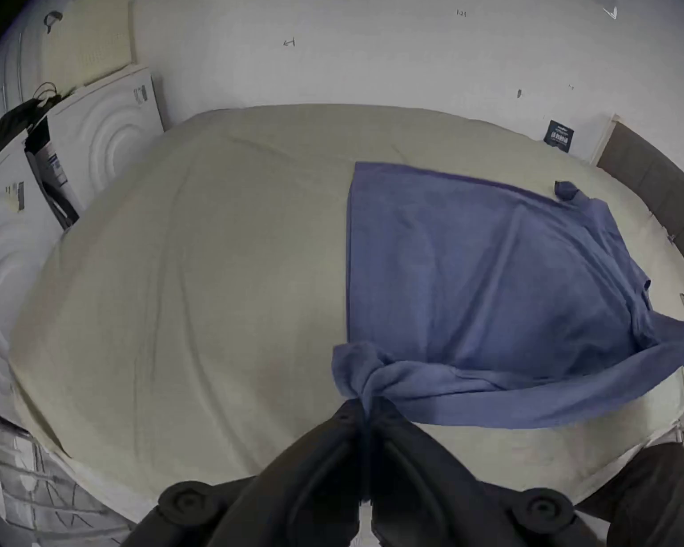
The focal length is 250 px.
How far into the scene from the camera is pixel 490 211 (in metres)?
0.349

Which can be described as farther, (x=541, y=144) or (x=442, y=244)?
(x=541, y=144)

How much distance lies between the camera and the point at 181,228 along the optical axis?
0.333 meters

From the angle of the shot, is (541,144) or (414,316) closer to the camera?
(414,316)

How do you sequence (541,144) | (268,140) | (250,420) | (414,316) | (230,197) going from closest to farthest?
(250,420)
(414,316)
(230,197)
(268,140)
(541,144)

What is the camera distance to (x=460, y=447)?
6.06 inches

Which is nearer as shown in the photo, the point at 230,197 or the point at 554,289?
the point at 554,289

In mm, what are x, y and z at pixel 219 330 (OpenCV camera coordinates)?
(-122, 53, 228)

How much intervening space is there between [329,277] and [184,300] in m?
0.168

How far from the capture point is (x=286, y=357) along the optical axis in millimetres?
210

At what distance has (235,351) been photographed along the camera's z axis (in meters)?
0.214

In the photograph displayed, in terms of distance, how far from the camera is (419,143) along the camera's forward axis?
20.65 inches

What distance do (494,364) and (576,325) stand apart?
146mm

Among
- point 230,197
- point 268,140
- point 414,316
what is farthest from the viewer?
point 268,140

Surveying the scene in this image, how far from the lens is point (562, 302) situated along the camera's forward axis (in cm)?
23.8

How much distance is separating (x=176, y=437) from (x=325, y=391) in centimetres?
14.5

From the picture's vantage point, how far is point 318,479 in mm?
57

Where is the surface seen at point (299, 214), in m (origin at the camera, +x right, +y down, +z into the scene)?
(-0.058, -0.081, 0.336)

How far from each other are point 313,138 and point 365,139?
118 mm

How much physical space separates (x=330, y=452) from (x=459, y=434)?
15.4 centimetres

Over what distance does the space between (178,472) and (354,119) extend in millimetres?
803

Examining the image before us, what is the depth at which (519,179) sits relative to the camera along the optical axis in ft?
1.487

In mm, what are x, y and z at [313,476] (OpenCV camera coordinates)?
(-10, 57, 57)
